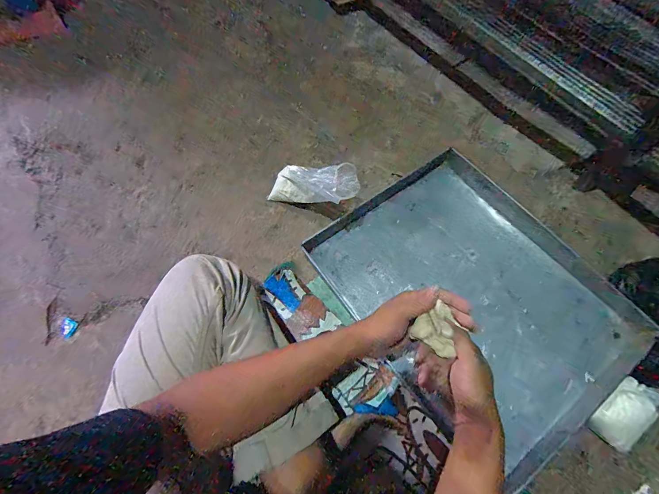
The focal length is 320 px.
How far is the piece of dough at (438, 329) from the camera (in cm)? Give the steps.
Edges: (409, 326), (456, 354)
True size: about 6.9 cm
Apparent size = sqrt((456 - 409)^2 + (354 - 326)^2) = 55 px
Distance = focal length * true size / apparent size = 320 * 6.9 / 55 = 40.1 cm
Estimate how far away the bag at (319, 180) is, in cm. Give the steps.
Edges: (271, 190), (360, 185)
True size: about 17.8 cm
Apparent size = sqrt((360 - 271)^2 + (190 - 185)^2) = 89 px
Distance = focal length * true size / apparent size = 320 * 17.8 / 89 = 64.0 cm
